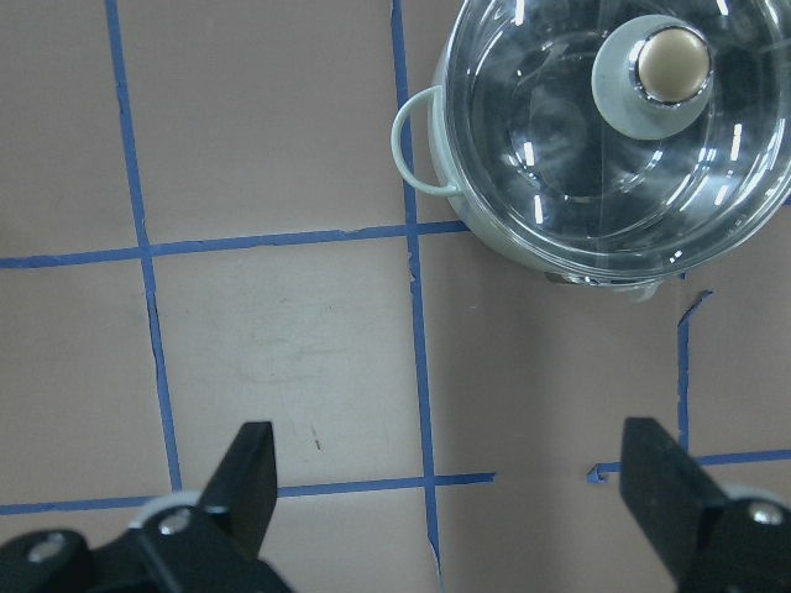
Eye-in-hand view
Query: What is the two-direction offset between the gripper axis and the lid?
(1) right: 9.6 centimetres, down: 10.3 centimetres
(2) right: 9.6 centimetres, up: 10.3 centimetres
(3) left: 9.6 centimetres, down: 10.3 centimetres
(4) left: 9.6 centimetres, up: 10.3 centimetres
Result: (2)
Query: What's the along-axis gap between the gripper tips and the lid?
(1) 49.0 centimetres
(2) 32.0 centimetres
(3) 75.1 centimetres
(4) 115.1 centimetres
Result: (2)
